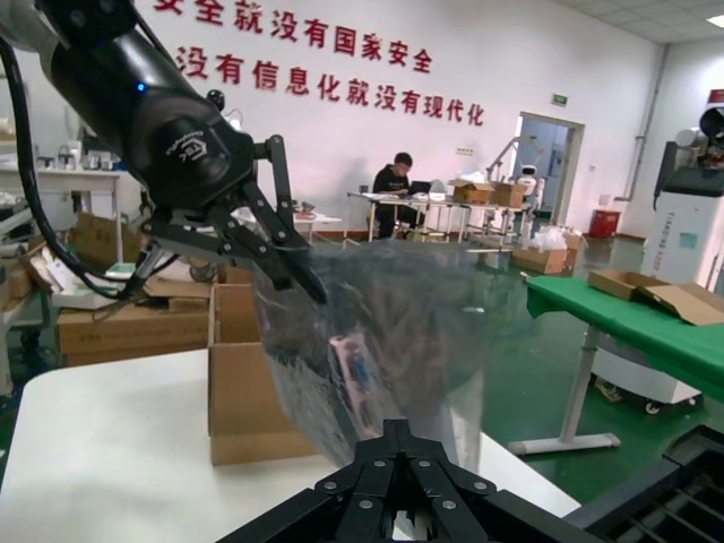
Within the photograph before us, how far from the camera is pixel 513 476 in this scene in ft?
1.919

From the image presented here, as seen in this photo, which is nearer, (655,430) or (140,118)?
(140,118)

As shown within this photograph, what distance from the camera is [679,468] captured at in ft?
1.278

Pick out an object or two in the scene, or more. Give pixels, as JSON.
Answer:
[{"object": "bag", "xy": [396, 318]}, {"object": "card", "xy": [354, 380]}]

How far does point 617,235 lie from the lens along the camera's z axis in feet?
22.861

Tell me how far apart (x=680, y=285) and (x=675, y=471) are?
1442 millimetres

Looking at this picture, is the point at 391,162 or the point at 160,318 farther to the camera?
the point at 391,162

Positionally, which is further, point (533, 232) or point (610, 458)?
point (533, 232)

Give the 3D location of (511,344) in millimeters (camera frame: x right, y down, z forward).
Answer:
(994, 474, 2987)

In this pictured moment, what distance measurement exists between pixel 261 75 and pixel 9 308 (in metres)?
3.682

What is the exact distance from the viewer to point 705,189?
206.9 cm

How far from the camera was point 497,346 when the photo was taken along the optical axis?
292.4cm

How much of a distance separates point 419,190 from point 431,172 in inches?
32.30

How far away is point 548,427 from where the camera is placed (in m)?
2.045

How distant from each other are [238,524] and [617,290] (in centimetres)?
149.7

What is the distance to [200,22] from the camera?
4285 mm

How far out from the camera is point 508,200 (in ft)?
16.430

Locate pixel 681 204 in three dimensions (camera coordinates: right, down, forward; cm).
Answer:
(154.3, -34.1, 213.4)
